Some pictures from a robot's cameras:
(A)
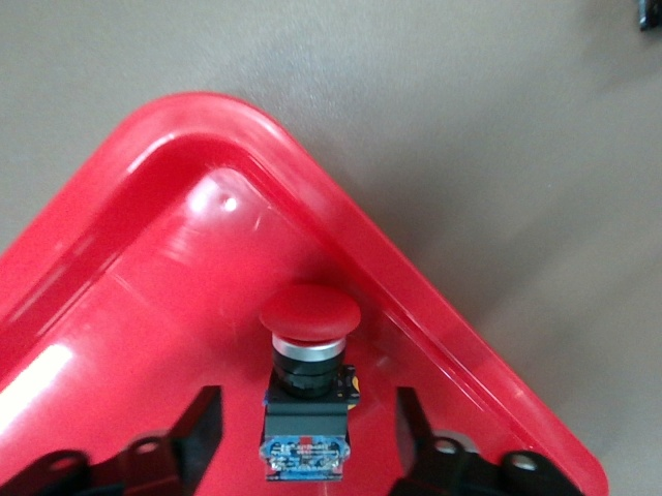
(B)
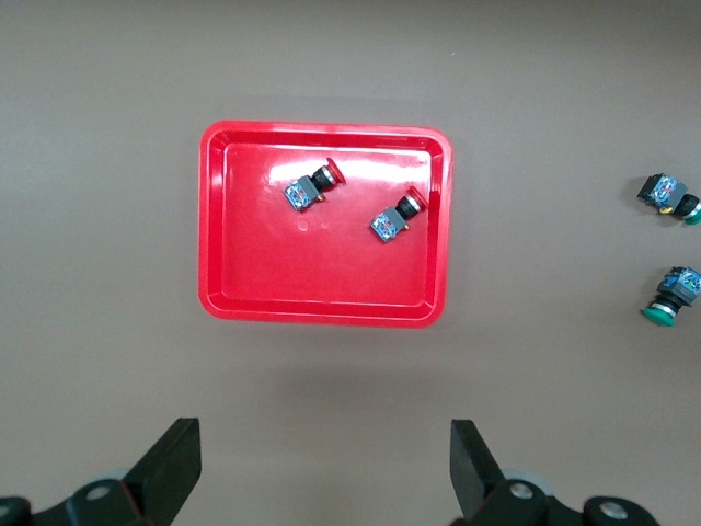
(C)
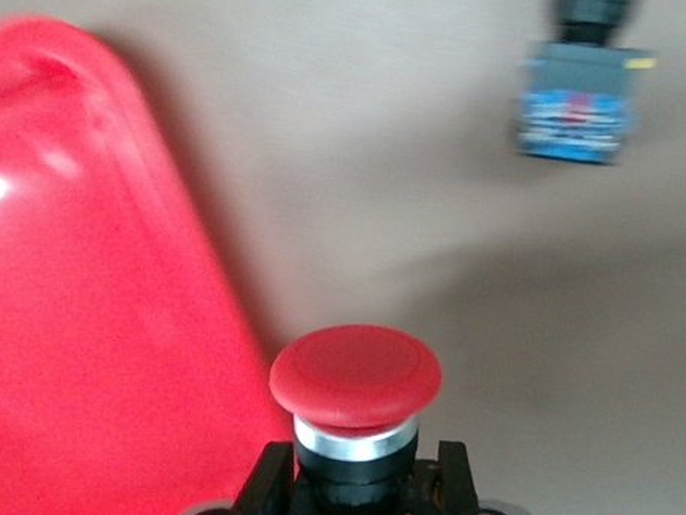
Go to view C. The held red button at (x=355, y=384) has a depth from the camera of 5 in.
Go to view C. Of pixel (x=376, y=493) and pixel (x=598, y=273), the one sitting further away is pixel (x=598, y=273).
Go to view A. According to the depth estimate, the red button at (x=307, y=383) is 6 in from the camera.
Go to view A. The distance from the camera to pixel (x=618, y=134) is 6 in.
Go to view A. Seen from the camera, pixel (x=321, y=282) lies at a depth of 7 in.
